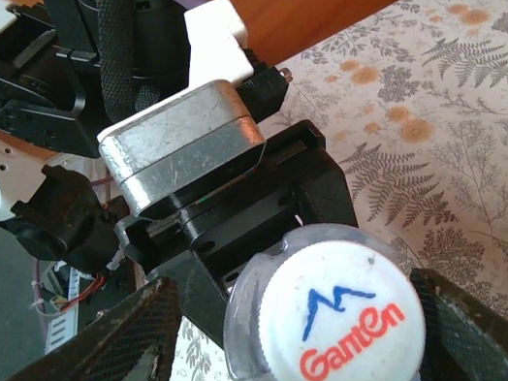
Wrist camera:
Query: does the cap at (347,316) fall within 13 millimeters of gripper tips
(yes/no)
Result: no
